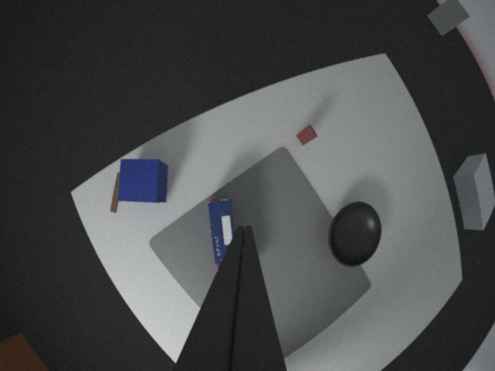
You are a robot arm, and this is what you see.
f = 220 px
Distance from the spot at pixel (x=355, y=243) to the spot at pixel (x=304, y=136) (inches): 8.6
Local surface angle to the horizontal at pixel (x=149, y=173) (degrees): 0
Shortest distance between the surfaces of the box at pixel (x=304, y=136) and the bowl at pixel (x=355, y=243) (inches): 4.8
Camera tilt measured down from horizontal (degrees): 82
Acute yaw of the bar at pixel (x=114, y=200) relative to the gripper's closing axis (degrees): 79
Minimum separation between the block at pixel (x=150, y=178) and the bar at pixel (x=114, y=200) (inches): 0.8
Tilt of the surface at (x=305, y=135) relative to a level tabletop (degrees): 90
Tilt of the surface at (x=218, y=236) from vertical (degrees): 90
